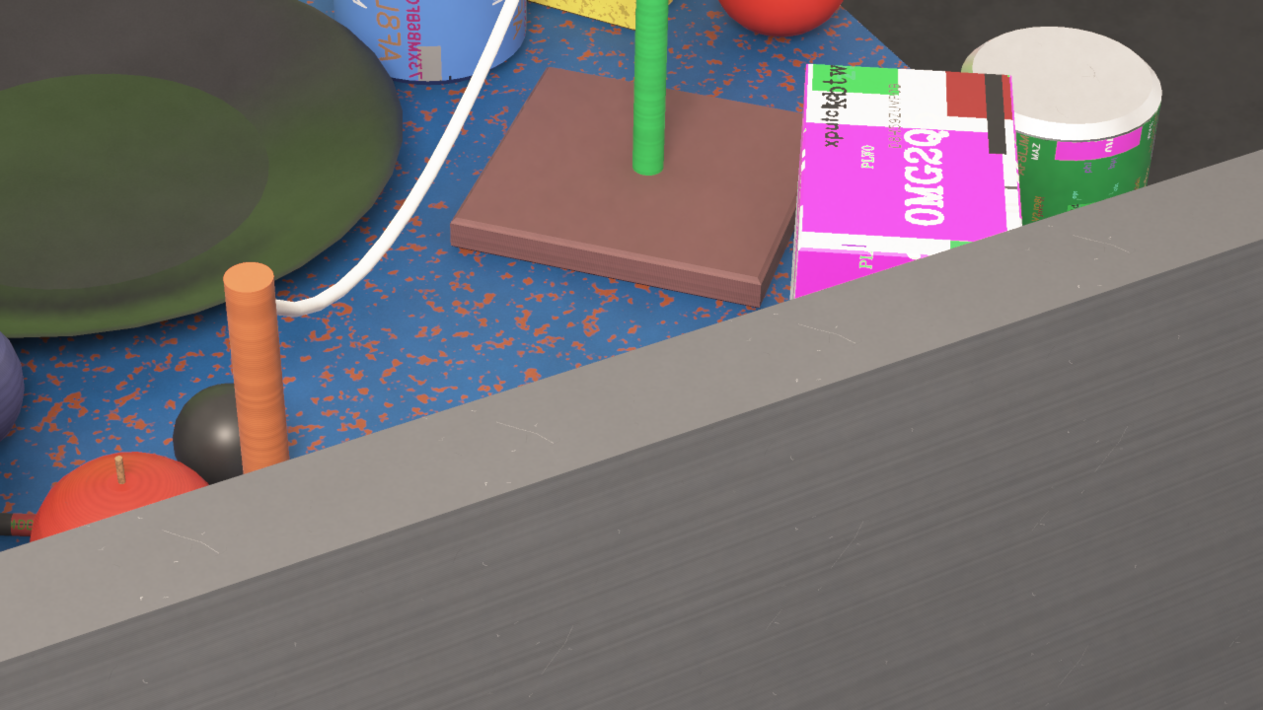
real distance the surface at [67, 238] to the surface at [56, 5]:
15.8 cm.
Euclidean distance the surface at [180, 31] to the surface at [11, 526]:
31.6 cm.
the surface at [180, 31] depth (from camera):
115.7 cm.
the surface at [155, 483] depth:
85.4 cm.
